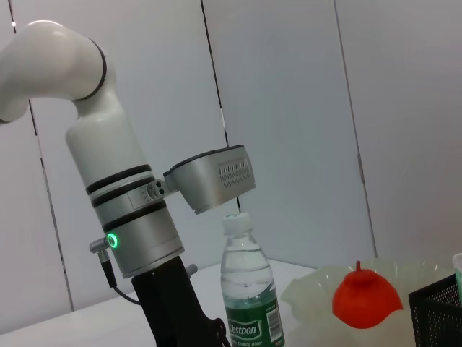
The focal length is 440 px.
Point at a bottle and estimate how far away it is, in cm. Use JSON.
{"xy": [249, 292], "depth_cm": 47.1}
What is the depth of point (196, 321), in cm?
39.3
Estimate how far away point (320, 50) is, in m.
0.73
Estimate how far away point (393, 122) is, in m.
0.64
